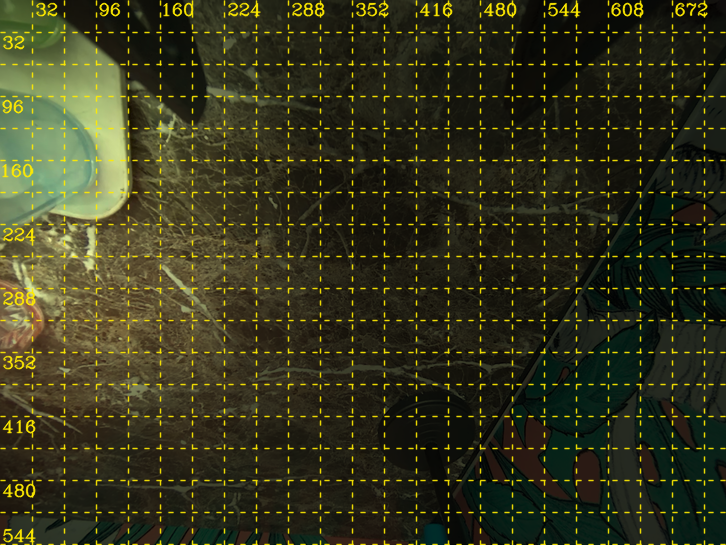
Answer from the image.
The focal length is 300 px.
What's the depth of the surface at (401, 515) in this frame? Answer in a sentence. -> In this image, the depth of the surface at (401, 515) is roughly 17.4 inches.
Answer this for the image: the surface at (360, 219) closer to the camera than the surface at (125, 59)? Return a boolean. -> False
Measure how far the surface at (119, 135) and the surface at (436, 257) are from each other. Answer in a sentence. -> distance from the surface at (119, 135) to the surface at (436, 257) is roughly 9.9 inches
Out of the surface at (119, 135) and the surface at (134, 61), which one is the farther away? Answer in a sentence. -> Ranking the surface at (119, 135) and the surface at (134, 61) by depth, the farther comes out as the surface at (119, 135).
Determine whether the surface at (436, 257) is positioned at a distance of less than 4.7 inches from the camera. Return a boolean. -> False
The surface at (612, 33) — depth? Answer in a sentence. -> The photo places the surface at (612, 33) at a depth of 2.6 inches.
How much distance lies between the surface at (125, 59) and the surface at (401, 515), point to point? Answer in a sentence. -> The surface at (125, 59) and the surface at (401, 515) sit about 21.4 inches from each other.
